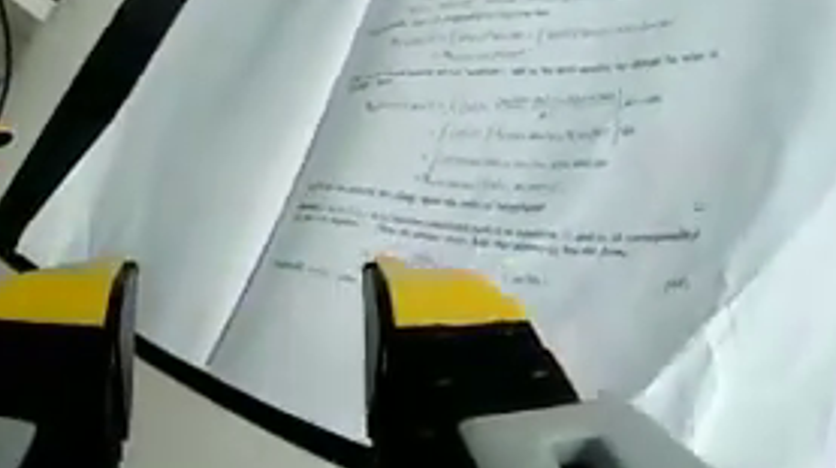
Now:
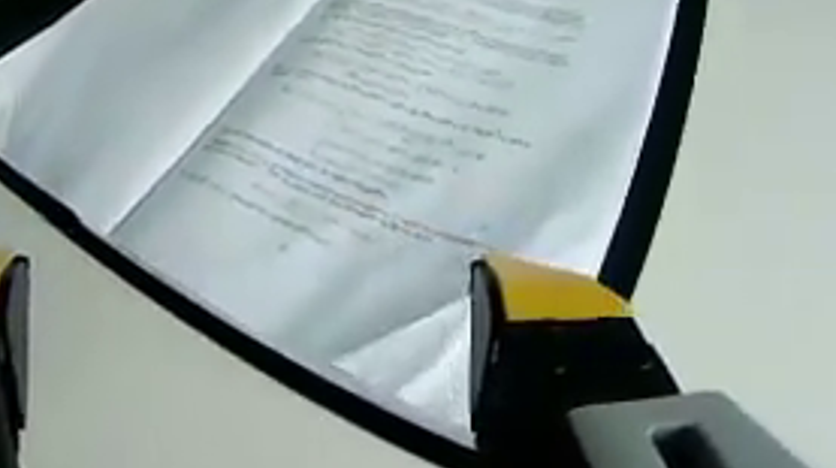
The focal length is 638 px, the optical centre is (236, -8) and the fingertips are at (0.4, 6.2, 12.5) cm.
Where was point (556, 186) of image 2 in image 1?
[773, 99]
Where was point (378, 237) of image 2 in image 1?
[550, 274]
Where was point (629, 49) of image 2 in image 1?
out of view
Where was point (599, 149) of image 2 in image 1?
[807, 19]
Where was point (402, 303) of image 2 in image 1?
[620, 363]
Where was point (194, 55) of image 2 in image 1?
[260, 101]
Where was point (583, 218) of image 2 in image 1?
[834, 130]
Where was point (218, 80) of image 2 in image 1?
[292, 122]
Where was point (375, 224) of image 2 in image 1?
[542, 257]
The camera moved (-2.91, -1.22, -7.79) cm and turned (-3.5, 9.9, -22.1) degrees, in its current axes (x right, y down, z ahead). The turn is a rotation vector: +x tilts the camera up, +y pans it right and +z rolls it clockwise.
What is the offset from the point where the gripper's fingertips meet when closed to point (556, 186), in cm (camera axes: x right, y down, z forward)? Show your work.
Same point in image 1: (773, 99)
Lens distortion: too large to triangulate
Depth ≈ 21.0 cm
Right of the camera ≈ 12.0 cm
Down from the camera ≈ 7.3 cm
From the fingertips = (right, down, depth) − fingertips = (12.0, 7.3, 21.0) − (0.4, 6.2, 12.5) = (11.6, 1.1, 8.5) cm
Between the fingers? no
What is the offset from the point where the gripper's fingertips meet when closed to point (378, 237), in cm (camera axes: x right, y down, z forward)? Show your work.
Same point in image 1: (550, 274)
Lens distortion: too large to triangulate
Depth ≈ 22.0 cm
Right of the camera ≈ 5.3 cm
Down from the camera ≈ 9.1 cm
From the fingertips = (right, down, depth) − fingertips = (5.3, 9.1, 22.0) − (0.4, 6.2, 12.5) = (4.9, 2.9, 9.5) cm
Between the fingers? no
